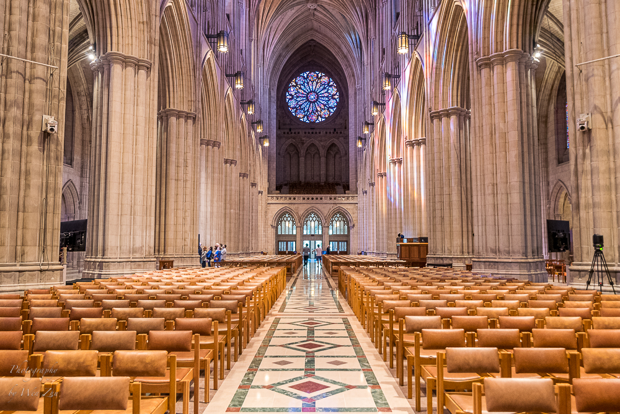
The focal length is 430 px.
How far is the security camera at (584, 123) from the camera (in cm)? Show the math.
Opposite edges: (583, 113), (583, 131)
Real span ~ 35.1 cm
Span in pixels = 131 - 113 = 18 px
Depth = focal length * real span / span in pixels = 430 * 35.1 / 18 = 838.5 cm
